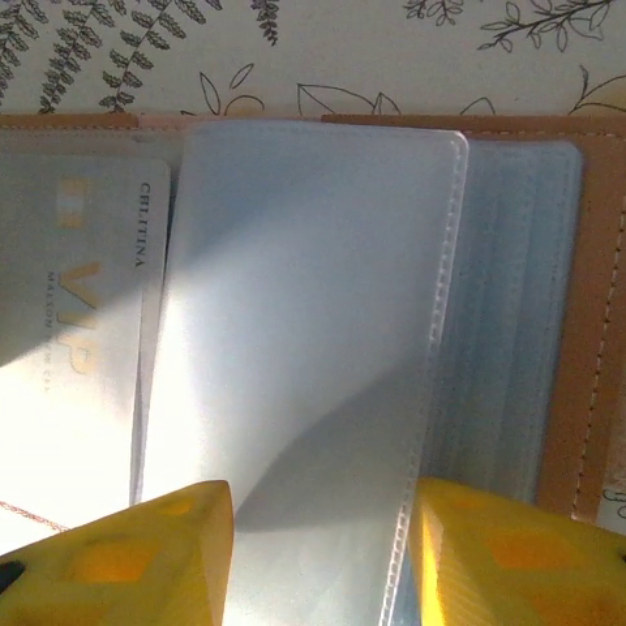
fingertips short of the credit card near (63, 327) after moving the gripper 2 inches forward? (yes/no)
No
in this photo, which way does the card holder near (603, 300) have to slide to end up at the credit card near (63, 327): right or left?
Left
